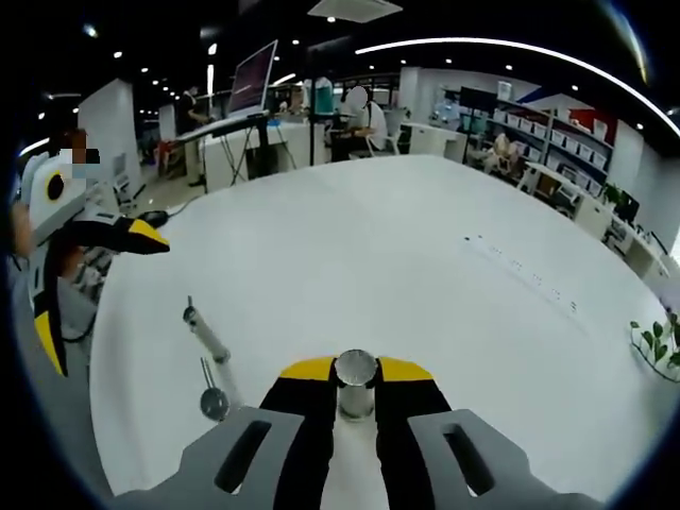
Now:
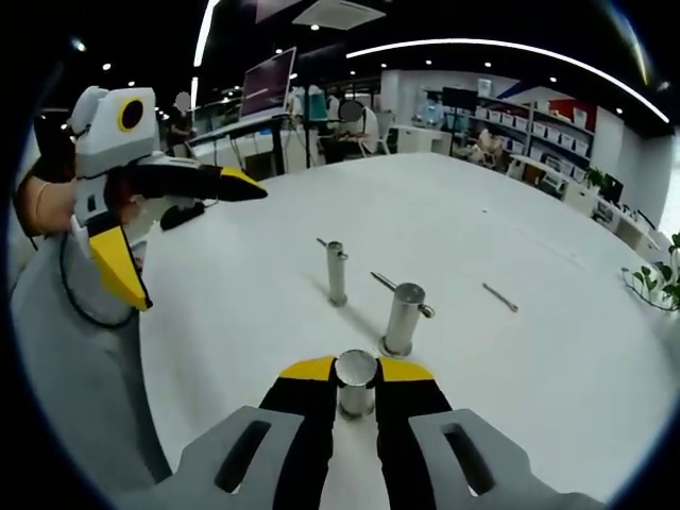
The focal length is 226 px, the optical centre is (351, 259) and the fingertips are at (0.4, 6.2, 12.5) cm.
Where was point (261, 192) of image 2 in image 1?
[165, 247]
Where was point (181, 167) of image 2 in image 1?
[101, 222]
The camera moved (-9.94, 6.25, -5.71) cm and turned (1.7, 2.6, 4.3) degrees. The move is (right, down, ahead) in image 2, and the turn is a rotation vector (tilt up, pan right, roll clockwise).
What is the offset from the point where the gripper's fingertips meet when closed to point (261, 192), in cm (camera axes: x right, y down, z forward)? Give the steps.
Same point in image 1: (165, 247)
Lens distortion: too large to triangulate
Estimated depth ≈ 18.6 cm
Right of the camera ≈ -8.1 cm
Down from the camera ≈ -6.0 cm
Offset = (right, down, depth) - fingertips = (-8.1, -6.0, 18.6) - (0.4, 6.2, 12.5) = (-8.5, -12.2, 6.1) cm
Between the fingers? no
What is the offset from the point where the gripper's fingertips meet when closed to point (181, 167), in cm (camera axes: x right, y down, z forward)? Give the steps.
Same point in image 1: (101, 222)
Lens distortion: too large to triangulate
Estimated depth ≈ 14.1 cm
Right of the camera ≈ -14.7 cm
Down from the camera ≈ -8.0 cm
Offset = (right, down, depth) - fingertips = (-14.7, -8.0, 14.1) - (0.4, 6.2, 12.5) = (-15.1, -14.2, 1.6) cm
Between the fingers? no
